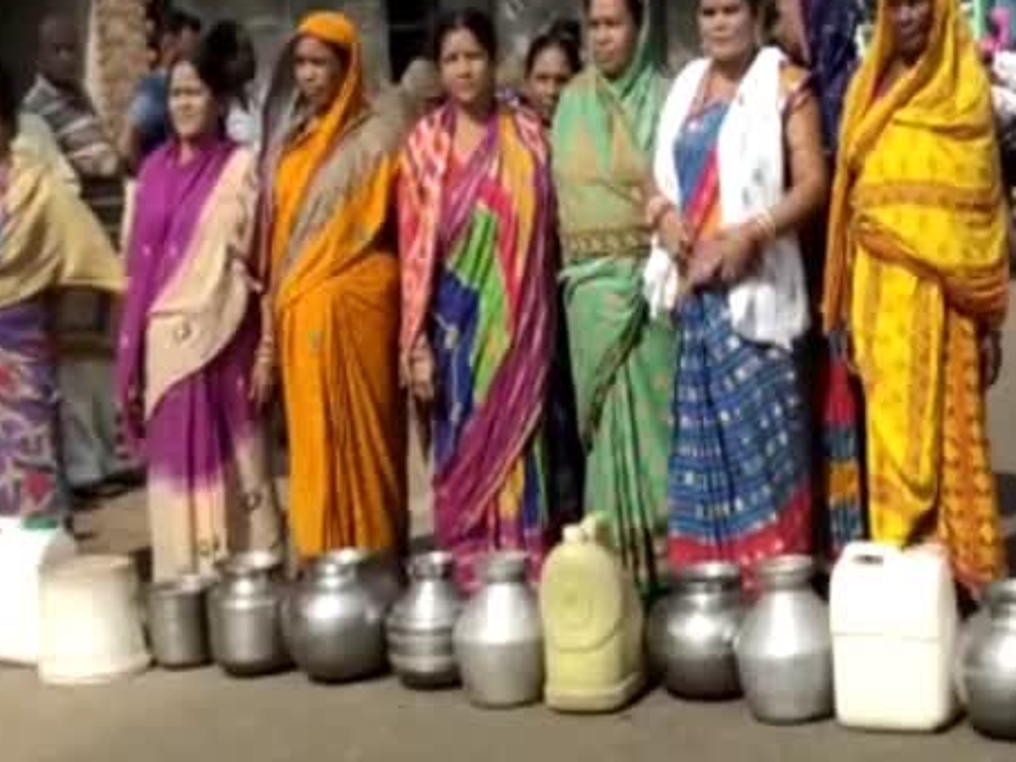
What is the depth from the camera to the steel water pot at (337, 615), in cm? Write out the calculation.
Edge pixels: (337, 550), (337, 683)
Actual size across the view ~ 33.1 cm
Size in the image = 683 - 550 = 133 px
Focal length ~ 2280 px
Distance from the camera = focal length * actual size / size in the image = 2280 * 33.1 / 133 = 567.4 cm
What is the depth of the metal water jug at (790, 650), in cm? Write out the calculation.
Edge pixels: (779, 556), (788, 724)
Actual size across the view ~ 37.8 cm
Size in the image = sqrt((788 - 779)**2 + (724 - 556)**2) = 168 px
Distance from the camera = focal length * actual size / size in the image = 2280 * 37.8 / 168 = 513.0 cm
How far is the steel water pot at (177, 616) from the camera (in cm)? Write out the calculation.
Edge pixels: (175, 578), (179, 669)
Actual size across the view ~ 23.7 cm
Size in the image = sqrt((179 - 175)**2 + (669 - 578)**2) = 91 px
Distance from the camera = focal length * actual size / size in the image = 2280 * 23.7 / 91 = 593.8 cm
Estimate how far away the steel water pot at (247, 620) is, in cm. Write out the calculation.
Edge pixels: (242, 551), (250, 676)
Actual size across the view ~ 31.9 cm
Size in the image = sqrt((250 - 242)**2 + (676 - 551)**2) = 125 px
Distance from the camera = focal length * actual size / size in the image = 2280 * 31.9 / 125 = 581.9 cm
